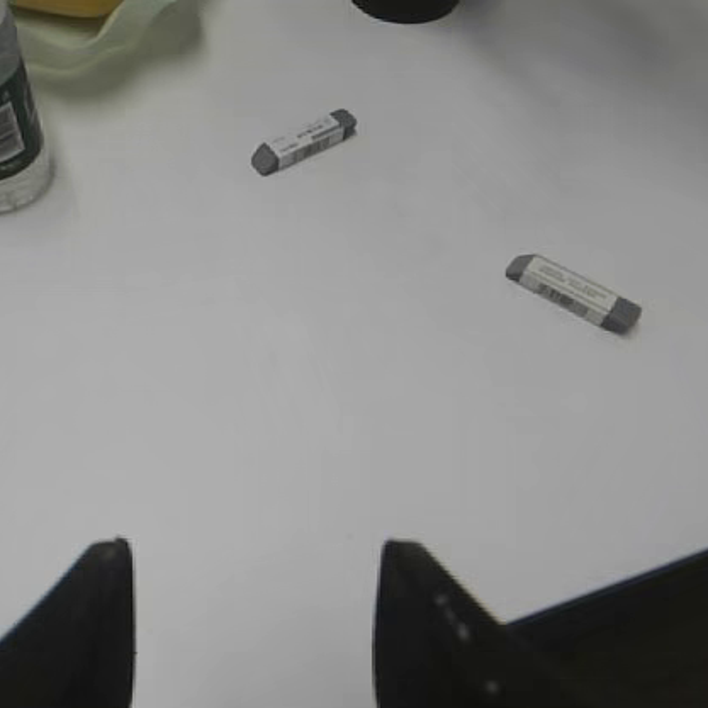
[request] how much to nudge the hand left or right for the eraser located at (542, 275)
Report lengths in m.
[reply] Should be 0.148 m right.
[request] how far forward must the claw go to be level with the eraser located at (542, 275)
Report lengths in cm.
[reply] Roughly 30.8 cm.
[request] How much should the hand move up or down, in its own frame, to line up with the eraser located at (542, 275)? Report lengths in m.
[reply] Shift 0.030 m down.
